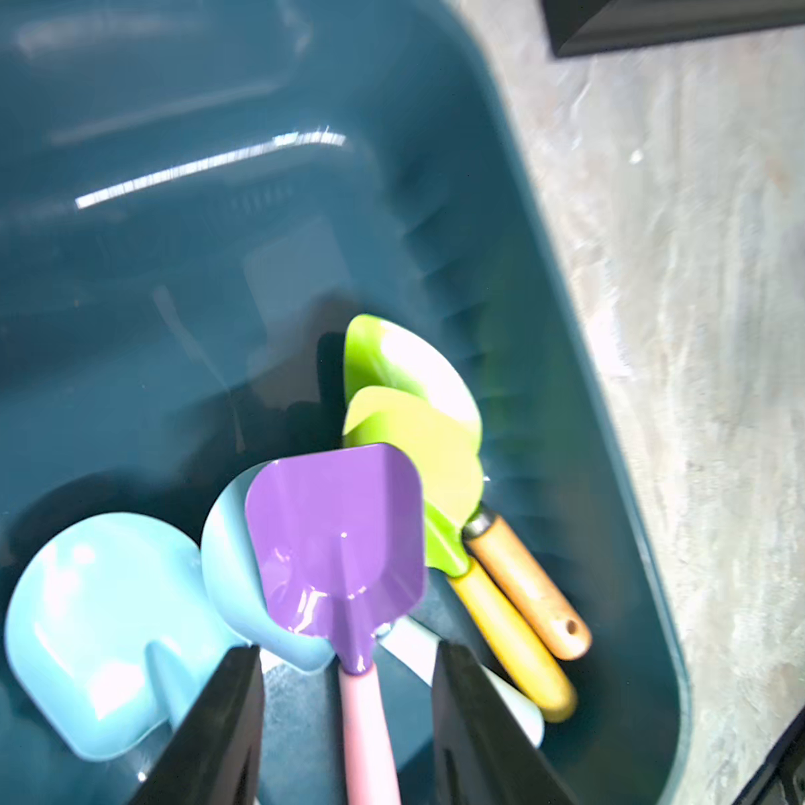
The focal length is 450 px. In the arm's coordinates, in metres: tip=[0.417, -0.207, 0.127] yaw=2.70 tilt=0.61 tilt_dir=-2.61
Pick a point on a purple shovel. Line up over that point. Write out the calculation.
Purple shovel: pixel (333, 507)
Going straight down, the gripper lands at: (266, 556)
Gap right in the picture ≈ 0.025 m
Gap up in the picture ≈ 0.016 m
Picture right, in the arm's axes = (cos(yaw), sin(yaw)) = (cos(2.70), sin(2.70)) = (-0.904, 0.427)
Picture up, in the arm's axes = (-sin(yaw), cos(yaw)) = (-0.427, -0.904)
Move = gap right * picture right + gap up * picture up = 0.025 * (-0.904, 0.427) + 0.016 * (-0.427, -0.904) = (-0.029, -0.004) m
New position = tip + move = (0.417, -0.207) + (-0.029, -0.004) = (0.388, -0.211) m
Length of the move = sqrt((-0.029)^2 + (-0.004)^2) = 0.029 m
Lined up before moving (within 0.02 m)? 0.029 >= 0.02, so no
